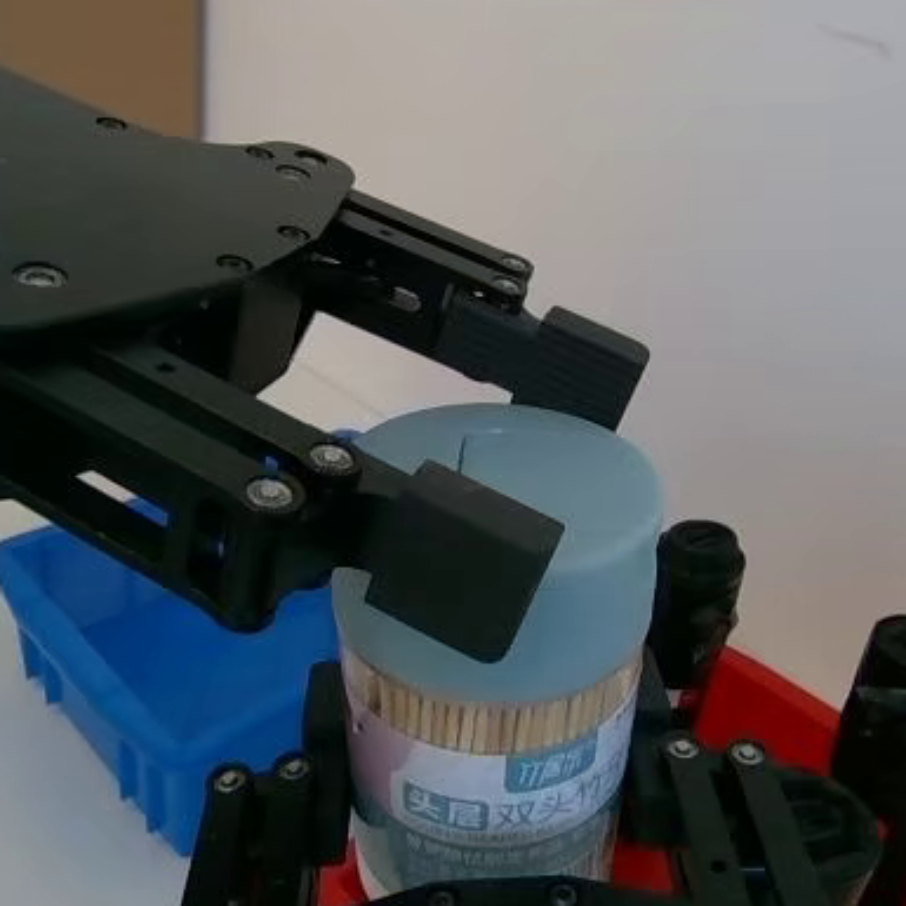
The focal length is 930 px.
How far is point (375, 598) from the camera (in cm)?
11.7
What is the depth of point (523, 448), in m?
0.13
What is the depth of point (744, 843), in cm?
12.7
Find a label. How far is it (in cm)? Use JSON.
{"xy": [488, 791], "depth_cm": 12.1}
